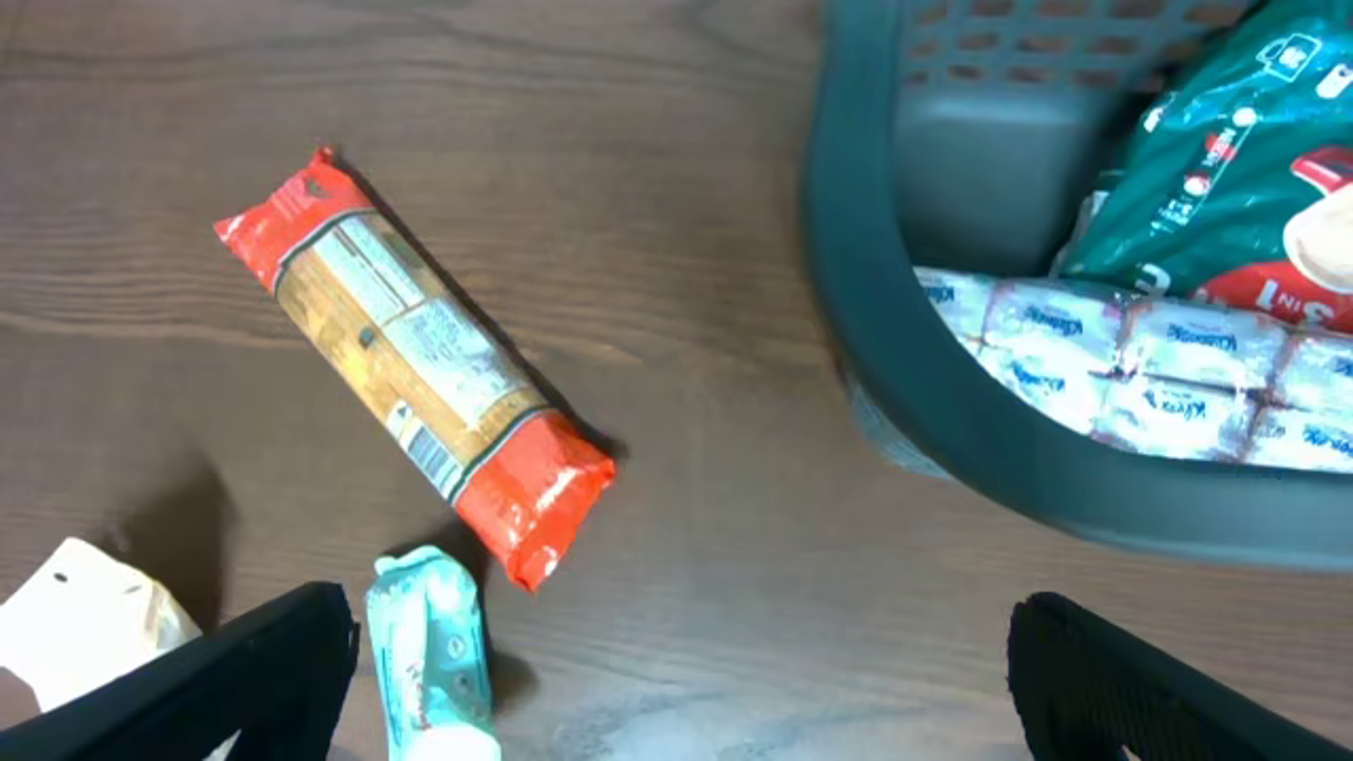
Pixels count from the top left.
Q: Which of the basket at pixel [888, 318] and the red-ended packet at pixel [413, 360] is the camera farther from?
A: The red-ended packet.
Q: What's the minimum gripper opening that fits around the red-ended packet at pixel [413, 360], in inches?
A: 3.3in.
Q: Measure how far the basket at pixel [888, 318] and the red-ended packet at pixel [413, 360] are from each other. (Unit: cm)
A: 32.4cm.
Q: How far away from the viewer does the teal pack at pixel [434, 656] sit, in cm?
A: 35.2cm.
